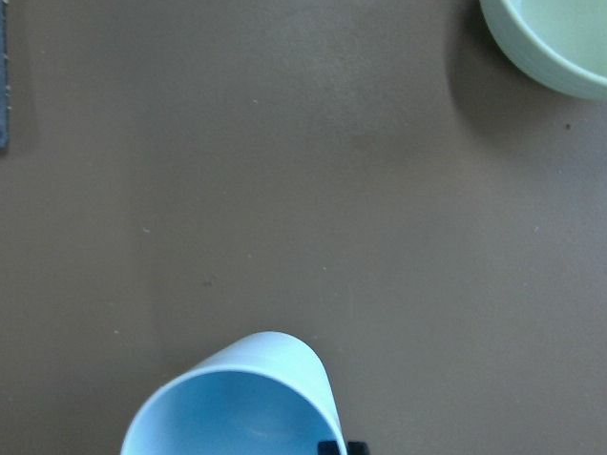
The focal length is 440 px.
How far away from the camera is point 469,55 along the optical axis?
0.24 m

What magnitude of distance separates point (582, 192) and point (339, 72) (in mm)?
146

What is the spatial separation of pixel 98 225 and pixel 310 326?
0.418ft

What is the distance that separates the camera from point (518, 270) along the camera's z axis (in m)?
0.23

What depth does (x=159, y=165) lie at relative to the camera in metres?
0.24

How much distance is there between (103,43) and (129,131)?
0.173ft

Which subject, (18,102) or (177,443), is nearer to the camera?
(177,443)

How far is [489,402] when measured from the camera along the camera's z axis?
0.23 m

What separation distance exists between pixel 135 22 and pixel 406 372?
0.796 ft

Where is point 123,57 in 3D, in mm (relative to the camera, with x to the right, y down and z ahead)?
(-100, -95, 246)

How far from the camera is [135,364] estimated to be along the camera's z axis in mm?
236

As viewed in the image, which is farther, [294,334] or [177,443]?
[294,334]

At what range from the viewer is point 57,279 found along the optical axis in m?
0.24

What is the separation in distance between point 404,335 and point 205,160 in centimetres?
14.2

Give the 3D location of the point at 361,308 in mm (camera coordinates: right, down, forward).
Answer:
(31, 43, 235)

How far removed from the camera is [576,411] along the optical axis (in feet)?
0.75

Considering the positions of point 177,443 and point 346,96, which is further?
point 346,96

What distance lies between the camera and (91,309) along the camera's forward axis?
23.8 cm

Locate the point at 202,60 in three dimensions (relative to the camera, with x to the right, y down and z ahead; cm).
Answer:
(-5.6, -9.3, 24.5)

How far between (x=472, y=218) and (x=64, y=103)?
0.23 m

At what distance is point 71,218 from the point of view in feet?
0.79
